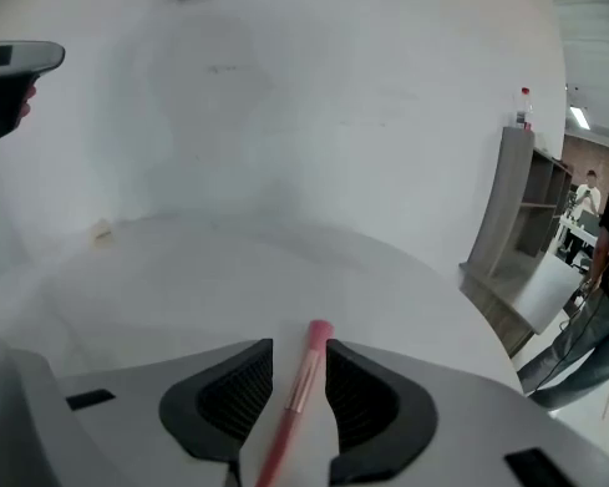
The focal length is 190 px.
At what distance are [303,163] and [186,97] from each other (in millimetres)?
309

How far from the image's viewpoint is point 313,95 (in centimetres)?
36.3

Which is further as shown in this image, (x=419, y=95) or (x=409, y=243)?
(x=409, y=243)

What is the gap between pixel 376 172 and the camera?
473mm

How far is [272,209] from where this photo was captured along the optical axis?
474 millimetres

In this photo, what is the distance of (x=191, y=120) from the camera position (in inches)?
13.35

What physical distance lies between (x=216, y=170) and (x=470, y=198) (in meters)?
0.836

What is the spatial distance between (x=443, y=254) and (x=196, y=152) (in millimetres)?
902

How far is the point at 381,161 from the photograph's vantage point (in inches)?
18.14

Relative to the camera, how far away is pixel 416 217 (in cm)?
56.2

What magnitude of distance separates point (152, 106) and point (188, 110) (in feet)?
0.304

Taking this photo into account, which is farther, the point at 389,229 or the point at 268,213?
the point at 389,229

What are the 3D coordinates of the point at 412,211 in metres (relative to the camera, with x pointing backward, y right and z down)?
(-0.549, 0.341, -0.104)

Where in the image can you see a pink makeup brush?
(290, 405)

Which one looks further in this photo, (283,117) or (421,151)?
(421,151)

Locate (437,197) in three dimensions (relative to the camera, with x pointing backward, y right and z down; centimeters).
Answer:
(-54.1, 43.5, -15.3)

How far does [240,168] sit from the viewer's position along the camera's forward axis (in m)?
0.414

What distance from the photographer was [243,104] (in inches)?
13.68
